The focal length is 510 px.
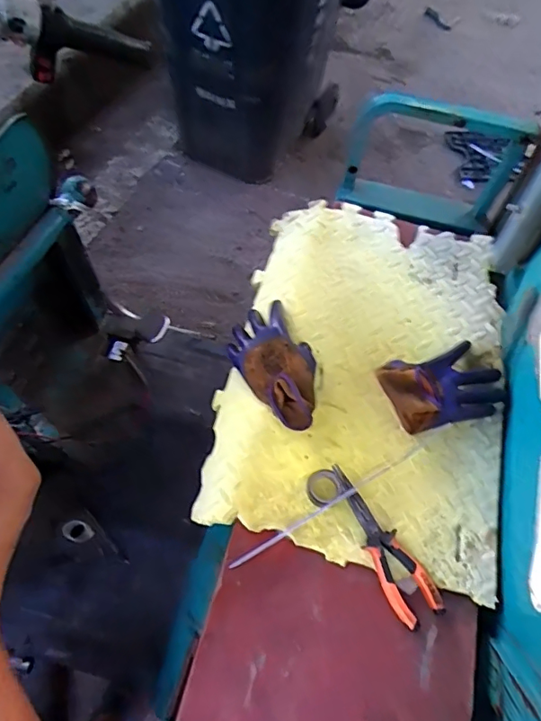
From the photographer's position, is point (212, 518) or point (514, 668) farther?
point (212, 518)

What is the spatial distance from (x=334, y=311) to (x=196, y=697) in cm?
53.3

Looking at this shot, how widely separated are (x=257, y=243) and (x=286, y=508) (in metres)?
1.227

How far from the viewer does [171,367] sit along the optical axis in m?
1.182

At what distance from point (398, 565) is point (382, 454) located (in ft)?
0.451

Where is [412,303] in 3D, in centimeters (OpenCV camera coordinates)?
(22.3, -8.9, 80.7)

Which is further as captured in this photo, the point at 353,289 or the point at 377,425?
the point at 353,289

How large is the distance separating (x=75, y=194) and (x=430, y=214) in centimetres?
66.6

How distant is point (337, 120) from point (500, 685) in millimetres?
1932

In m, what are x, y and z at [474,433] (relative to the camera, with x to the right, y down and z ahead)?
(0.276, 0.099, 0.698)

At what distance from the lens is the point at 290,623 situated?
0.584 m

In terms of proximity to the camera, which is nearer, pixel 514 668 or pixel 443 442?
pixel 514 668

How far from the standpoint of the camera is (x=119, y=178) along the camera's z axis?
178.1cm

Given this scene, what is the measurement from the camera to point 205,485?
2.253ft

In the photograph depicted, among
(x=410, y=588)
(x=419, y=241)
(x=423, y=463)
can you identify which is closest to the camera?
(x=410, y=588)

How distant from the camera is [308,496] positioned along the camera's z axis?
0.640 m

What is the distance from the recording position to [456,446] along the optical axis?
0.690m

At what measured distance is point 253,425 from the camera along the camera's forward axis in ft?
2.252

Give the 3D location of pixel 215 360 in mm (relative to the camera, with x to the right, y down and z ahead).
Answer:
(-127, -1, 1186)

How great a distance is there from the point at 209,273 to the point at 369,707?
4.262 feet

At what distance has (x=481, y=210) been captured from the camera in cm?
94.6

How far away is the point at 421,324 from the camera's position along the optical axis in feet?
2.599

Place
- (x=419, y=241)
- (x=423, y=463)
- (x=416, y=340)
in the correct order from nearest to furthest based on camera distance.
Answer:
1. (x=423, y=463)
2. (x=416, y=340)
3. (x=419, y=241)
